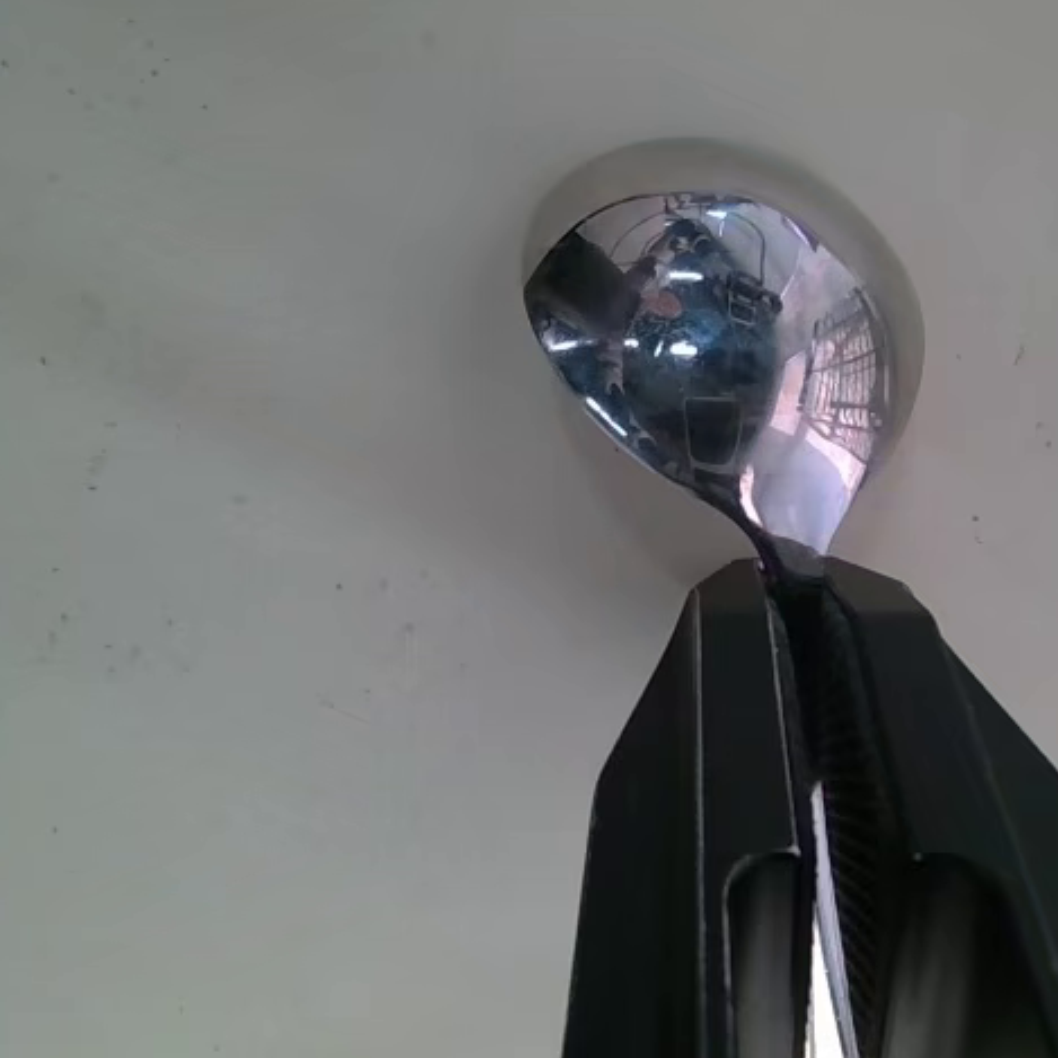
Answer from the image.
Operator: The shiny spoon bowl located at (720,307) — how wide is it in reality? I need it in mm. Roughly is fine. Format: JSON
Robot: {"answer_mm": 48}
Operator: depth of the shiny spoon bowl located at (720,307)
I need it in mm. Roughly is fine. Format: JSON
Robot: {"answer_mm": 92}
